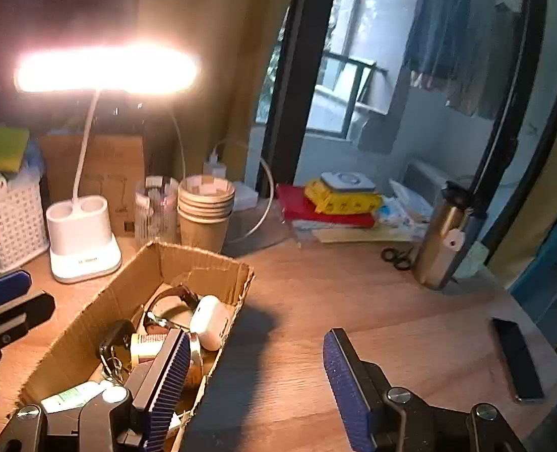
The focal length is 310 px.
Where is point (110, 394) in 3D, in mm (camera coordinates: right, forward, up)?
(-47, 68, -46)

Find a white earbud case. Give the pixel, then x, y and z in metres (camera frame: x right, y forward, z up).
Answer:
[209,321], at (-0.068, 0.294, -0.094)

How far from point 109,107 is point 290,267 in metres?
0.39

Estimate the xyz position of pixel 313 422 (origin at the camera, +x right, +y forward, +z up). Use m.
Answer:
(0.037, 0.259, -0.191)

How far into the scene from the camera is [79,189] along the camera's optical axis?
38.8cm

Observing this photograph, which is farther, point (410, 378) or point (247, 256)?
point (247, 256)

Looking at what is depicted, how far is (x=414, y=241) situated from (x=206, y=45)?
1.750 feet

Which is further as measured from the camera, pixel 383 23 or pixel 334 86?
pixel 334 86

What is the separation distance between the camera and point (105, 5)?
321mm

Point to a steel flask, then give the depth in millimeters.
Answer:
(444, 246), 424 millimeters

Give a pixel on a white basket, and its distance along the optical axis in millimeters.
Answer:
(8, 225), 292 millimeters

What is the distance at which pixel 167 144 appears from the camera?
49.2 cm

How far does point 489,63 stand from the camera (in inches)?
44.78

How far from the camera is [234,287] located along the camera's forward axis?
1.167ft

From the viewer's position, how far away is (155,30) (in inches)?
14.77

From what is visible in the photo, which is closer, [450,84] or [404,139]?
[450,84]

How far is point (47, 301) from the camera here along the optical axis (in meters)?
0.13

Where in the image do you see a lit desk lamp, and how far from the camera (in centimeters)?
[84, 246], 37.0 centimeters

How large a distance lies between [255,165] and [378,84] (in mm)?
1931

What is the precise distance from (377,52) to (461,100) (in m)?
1.11

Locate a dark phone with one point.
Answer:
(516,359)

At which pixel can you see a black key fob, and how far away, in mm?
(116, 337), 248 mm

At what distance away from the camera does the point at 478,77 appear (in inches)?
47.70
